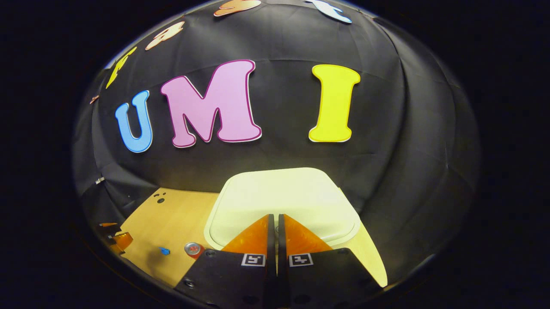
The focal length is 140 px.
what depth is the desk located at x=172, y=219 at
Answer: 451 millimetres
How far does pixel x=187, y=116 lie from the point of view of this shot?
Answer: 381 millimetres
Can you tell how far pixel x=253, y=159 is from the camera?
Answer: 495 millimetres
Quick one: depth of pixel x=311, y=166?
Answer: 519 millimetres
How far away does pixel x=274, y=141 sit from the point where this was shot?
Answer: 453 millimetres
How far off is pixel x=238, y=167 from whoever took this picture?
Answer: 521 millimetres
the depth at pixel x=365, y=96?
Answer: 353 millimetres
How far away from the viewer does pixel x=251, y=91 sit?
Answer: 357 millimetres
